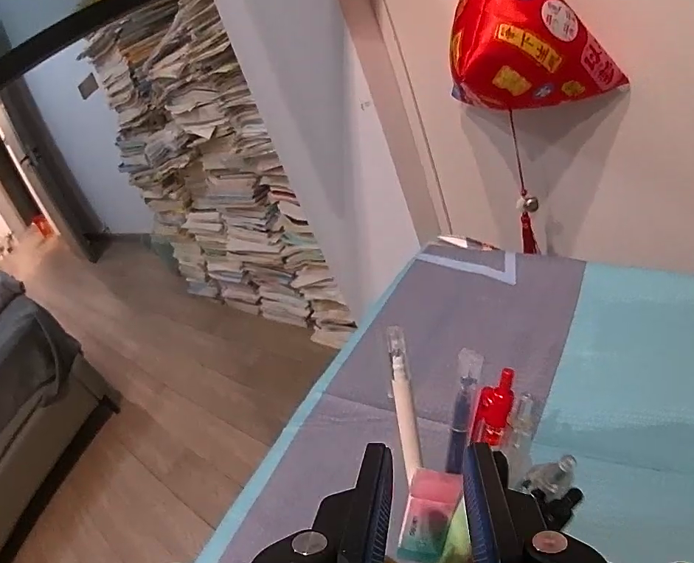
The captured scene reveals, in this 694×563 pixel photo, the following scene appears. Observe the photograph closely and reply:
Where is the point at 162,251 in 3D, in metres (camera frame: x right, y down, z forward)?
(-0.802, -0.145, 1.859)

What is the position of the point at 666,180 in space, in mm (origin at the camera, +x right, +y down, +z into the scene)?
(379, -138, 446)

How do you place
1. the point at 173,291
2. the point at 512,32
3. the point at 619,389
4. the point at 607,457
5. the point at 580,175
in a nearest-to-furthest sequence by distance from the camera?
the point at 607,457, the point at 619,389, the point at 512,32, the point at 580,175, the point at 173,291

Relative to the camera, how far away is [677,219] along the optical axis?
466 millimetres

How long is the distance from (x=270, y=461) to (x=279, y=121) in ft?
1.796

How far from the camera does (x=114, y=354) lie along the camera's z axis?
1709 millimetres

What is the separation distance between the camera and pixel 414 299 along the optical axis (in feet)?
1.338

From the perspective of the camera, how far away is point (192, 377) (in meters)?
1.356

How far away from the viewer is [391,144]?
24.38 inches

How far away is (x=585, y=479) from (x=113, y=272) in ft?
9.012

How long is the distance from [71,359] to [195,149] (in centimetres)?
75.4

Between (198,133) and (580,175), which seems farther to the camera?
(198,133)

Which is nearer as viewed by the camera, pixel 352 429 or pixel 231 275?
pixel 352 429

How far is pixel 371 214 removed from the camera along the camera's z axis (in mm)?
723

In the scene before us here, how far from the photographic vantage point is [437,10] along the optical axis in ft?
1.619

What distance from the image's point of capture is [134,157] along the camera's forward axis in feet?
4.286

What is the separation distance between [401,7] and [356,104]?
5.84 inches

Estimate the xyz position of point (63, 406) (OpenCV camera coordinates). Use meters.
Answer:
(-0.913, 0.348, 1.192)

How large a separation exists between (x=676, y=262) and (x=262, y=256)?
957mm

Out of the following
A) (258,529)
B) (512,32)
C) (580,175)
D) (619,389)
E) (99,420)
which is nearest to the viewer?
(619,389)

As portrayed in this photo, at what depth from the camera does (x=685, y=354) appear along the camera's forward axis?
0.252 metres

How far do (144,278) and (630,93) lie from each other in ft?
7.297

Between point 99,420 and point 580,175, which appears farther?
point 99,420
